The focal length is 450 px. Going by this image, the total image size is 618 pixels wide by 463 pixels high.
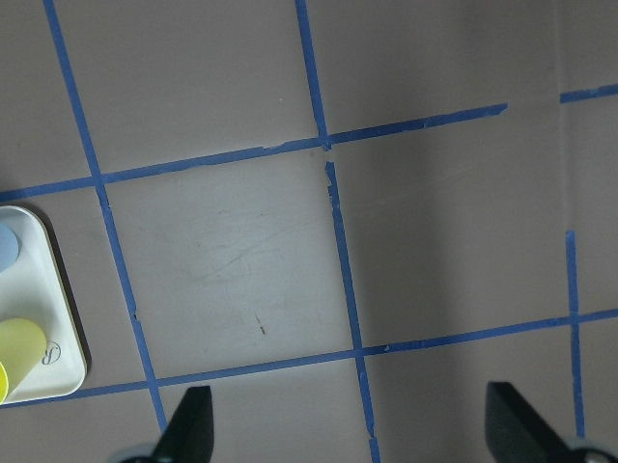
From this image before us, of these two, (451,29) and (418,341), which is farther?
(418,341)

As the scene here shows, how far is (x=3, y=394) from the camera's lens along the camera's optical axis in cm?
42.8

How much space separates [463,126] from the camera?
454mm

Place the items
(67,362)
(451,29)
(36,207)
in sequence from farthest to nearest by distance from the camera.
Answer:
(67,362)
(36,207)
(451,29)

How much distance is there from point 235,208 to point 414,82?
0.224m

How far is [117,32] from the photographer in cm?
43.8

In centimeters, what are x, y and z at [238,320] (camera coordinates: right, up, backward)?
(-8.3, -9.9, -50.4)

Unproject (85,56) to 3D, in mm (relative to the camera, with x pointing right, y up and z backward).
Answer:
(-225, 176, -443)

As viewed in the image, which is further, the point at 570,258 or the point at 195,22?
the point at 570,258

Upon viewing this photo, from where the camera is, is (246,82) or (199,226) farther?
(199,226)

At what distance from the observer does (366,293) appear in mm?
495

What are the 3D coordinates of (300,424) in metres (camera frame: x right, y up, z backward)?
(-0.013, -0.228, -0.532)

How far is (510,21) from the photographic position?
43.2cm

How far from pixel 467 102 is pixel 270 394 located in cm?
38.6

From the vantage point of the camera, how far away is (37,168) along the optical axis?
0.468 metres

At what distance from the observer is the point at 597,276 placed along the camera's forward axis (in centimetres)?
48.7

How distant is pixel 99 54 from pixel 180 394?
0.380 m

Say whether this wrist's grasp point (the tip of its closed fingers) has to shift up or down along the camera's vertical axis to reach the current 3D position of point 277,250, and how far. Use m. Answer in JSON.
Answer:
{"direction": "up", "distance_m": 0.039}

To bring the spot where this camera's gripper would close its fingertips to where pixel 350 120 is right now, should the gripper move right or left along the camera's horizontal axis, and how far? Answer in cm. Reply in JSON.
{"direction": "right", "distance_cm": 2.6}

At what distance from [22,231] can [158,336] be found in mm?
183

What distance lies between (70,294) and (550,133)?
21.29 inches

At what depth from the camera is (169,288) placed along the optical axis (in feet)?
1.628

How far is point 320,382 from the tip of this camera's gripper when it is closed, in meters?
0.377

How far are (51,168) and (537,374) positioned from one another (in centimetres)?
58.1

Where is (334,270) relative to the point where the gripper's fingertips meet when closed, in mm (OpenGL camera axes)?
(12, 17, -329)

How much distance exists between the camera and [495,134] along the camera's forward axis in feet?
1.494

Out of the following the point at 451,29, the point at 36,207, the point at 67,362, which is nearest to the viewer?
the point at 451,29
